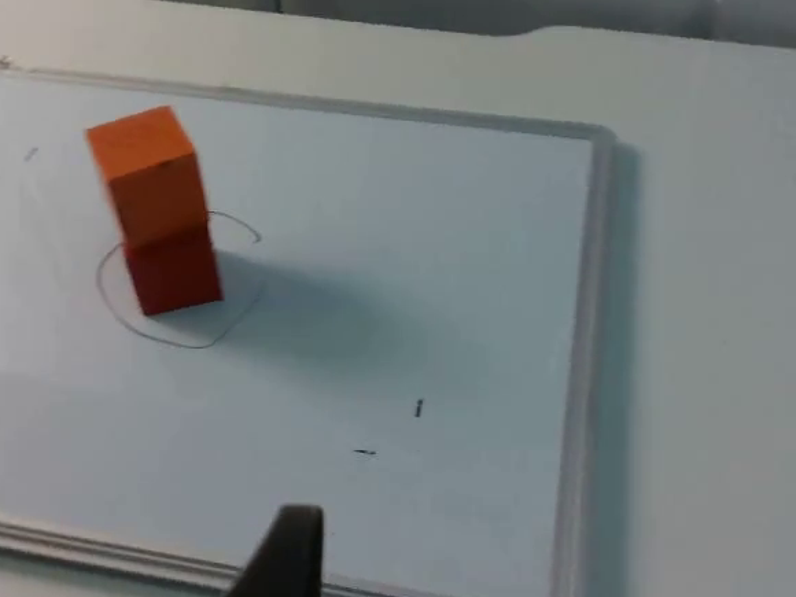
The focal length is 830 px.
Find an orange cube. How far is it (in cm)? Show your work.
Location: (147, 174)
Edge pixels: (131, 115), (172, 233)
Span in the image = √((172 - 131)² + (233 - 115)²) = 125 px
Actual span ≈ 6.7 cm
Depth = focal length · actual span / span in the image = 830 · 6.7 / 125 = 44.5 cm
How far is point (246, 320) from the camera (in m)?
0.499
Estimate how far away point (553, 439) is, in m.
0.438
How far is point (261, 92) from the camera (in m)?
0.659
